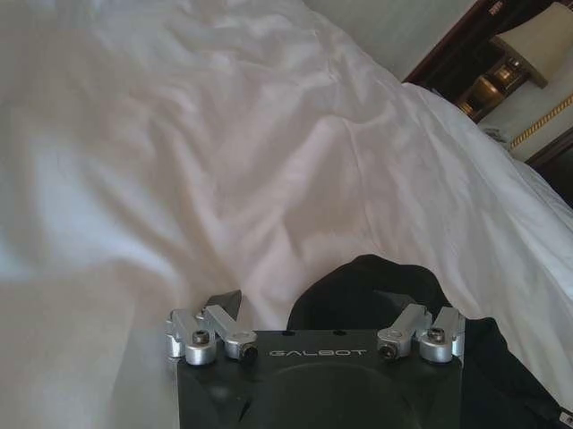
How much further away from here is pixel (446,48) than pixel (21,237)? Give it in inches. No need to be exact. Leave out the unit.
115
